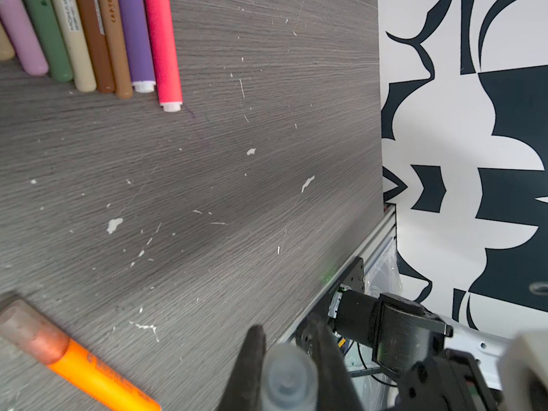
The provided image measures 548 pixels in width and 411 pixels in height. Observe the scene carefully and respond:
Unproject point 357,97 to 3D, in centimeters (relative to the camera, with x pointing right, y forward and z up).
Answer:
(14.1, 47.2, 16.9)

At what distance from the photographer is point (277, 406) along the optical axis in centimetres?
6.6

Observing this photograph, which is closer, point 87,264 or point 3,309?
point 3,309

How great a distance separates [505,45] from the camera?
1.518 feet

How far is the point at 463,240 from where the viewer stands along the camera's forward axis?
61.0 cm

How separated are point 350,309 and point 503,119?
0.416 metres

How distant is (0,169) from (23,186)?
13 millimetres

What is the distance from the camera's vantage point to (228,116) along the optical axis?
265mm

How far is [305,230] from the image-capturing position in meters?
0.385

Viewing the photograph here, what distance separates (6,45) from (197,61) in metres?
0.118

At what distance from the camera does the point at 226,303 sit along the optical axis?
29.0 cm

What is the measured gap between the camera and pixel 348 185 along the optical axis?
18.76 inches

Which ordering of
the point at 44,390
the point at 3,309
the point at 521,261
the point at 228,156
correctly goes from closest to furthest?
the point at 3,309 < the point at 44,390 < the point at 228,156 < the point at 521,261

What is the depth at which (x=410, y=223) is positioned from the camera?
669 mm

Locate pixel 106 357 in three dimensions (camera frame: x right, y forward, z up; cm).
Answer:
(-10.9, 20.8, -9.2)

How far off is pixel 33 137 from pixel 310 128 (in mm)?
281

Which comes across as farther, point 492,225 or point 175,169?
point 492,225
